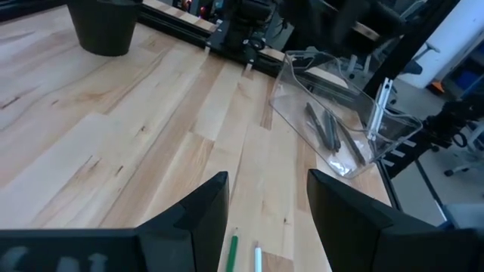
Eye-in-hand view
To line up with the gripper, the green pencil at column 232, row 253 should be shifted sideways, as seen in the image, to the right.
The vertical direction in the image that takes the gripper toward the white pencil at column 259, row 257 is down.
The vertical direction in the image that takes the gripper toward the green pencil at column 232, row 253 is down.
